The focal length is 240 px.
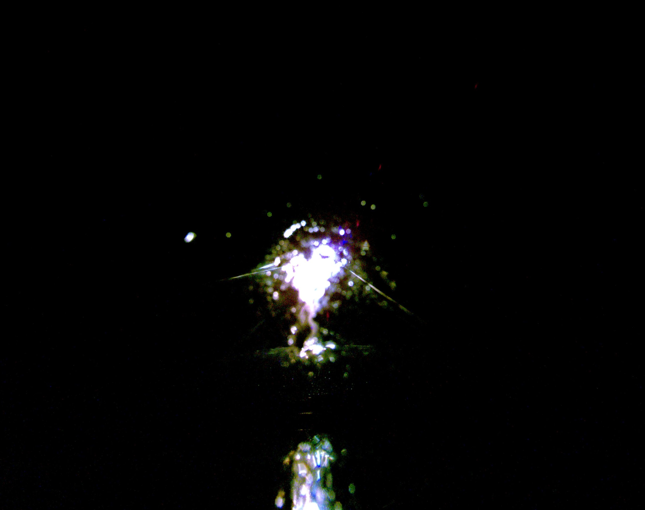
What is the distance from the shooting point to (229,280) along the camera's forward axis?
698 inches

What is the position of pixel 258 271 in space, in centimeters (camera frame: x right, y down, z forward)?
(-722, 187, 2547)

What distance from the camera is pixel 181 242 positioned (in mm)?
77506

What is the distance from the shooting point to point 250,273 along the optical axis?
22661 millimetres

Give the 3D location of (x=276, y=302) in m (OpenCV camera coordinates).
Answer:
(-1.60, 1.55, 7.70)

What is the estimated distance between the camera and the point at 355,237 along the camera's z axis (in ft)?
80.6

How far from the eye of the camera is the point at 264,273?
2314 centimetres

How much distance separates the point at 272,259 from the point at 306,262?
5029 millimetres

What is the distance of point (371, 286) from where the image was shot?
38.5 ft

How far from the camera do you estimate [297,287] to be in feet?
39.7

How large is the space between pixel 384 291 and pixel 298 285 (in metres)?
5.12

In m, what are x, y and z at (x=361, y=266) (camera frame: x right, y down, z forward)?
(4.17, 1.49, 29.12)

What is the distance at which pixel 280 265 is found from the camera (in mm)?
37426

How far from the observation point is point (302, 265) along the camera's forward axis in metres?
34.3
